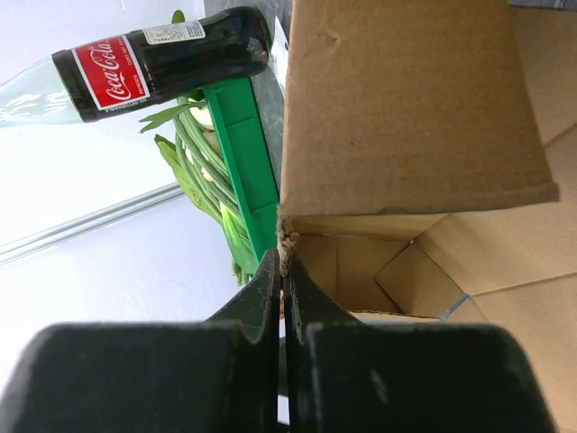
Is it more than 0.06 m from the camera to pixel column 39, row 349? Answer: No
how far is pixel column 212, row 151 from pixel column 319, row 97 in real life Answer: 37.6 cm
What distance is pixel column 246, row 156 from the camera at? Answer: 45.5 cm
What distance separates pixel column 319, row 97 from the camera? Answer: 8.4 cm
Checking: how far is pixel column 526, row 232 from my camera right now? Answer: 16.3 cm
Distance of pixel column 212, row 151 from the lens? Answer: 44.2 cm
